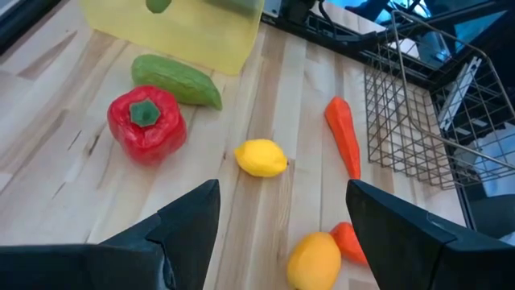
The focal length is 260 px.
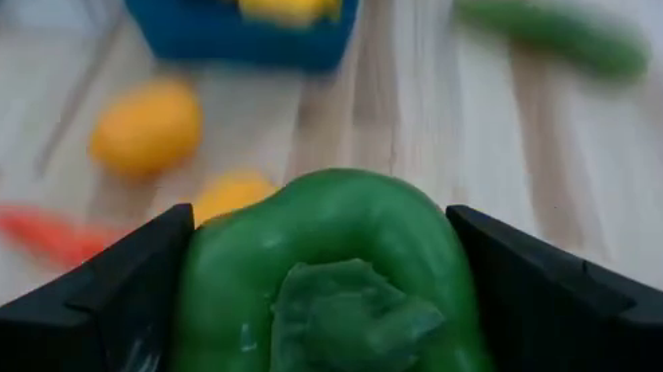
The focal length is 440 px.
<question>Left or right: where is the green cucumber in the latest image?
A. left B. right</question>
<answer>B.</answer>
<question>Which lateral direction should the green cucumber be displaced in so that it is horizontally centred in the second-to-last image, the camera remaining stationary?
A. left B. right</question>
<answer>B.</answer>
